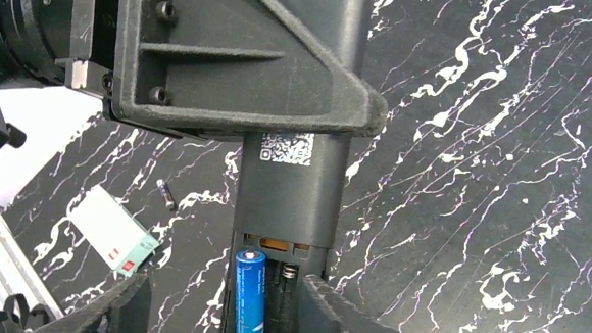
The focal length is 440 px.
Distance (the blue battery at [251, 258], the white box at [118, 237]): 392 millimetres
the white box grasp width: 57 millimetres
